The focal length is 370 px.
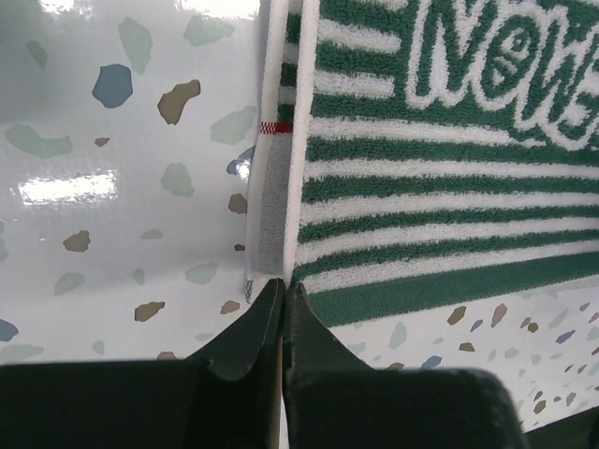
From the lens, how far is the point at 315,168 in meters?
0.163

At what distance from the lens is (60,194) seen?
138 millimetres

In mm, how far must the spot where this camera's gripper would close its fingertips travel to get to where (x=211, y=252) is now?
42

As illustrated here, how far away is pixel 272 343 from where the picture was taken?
0.277 feet

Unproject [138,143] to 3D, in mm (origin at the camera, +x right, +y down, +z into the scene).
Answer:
(-64, -32, 139)

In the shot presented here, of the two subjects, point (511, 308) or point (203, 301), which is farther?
point (511, 308)

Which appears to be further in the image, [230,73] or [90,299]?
[90,299]

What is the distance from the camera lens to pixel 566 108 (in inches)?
7.68

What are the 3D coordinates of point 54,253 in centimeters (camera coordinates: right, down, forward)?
(-10.2, 1.0, 14.6)

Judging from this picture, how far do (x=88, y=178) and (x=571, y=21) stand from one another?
0.730 feet

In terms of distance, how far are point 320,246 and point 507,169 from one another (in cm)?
11.6

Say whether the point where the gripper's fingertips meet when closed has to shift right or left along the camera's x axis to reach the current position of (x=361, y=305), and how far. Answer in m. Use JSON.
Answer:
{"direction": "right", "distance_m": 0.040}

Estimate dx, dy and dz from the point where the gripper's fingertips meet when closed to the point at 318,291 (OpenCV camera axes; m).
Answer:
(0.015, 0.009, 0.041)

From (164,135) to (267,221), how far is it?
5.7 centimetres

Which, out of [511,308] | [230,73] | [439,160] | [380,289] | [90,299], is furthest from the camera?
[511,308]

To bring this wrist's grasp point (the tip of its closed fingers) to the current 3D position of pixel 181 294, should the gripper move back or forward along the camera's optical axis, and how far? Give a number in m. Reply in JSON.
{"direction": "forward", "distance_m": 0.024}

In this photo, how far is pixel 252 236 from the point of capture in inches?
6.68

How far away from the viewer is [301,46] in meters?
0.134

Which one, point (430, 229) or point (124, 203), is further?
point (430, 229)

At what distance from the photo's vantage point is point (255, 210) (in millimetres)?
164

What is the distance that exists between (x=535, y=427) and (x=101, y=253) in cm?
42.2

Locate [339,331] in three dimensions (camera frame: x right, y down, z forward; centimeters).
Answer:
(2.0, 6.1, 21.5)

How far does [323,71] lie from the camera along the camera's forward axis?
0.146 m

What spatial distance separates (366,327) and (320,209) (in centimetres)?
9.1

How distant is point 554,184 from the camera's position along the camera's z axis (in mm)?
219

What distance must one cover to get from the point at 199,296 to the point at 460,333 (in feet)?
0.599

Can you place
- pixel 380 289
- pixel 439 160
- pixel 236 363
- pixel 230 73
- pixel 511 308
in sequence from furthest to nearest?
pixel 511 308
pixel 380 289
pixel 439 160
pixel 230 73
pixel 236 363
